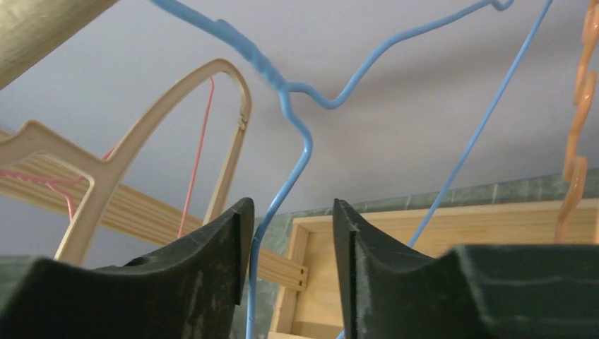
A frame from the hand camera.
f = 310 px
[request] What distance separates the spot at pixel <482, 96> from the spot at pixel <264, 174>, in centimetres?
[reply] They're about 40.6 centimetres apart.
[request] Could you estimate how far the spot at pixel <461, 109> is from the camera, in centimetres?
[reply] It's 42.3 centimetres away.
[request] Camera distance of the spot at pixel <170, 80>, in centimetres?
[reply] Somewhere near 47.0 centimetres.
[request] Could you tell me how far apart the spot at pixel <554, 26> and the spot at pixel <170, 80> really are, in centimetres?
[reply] Close to 49.4 centimetres.
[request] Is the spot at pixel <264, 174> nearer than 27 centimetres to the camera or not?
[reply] no
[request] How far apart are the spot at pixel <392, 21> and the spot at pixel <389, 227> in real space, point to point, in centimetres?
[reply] Around 36.3 centimetres.
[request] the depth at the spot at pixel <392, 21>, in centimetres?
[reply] The spot at pixel <392, 21> sits about 33.9 centimetres away.
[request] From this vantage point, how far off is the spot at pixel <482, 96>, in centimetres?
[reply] Looks like 40.1 centimetres.
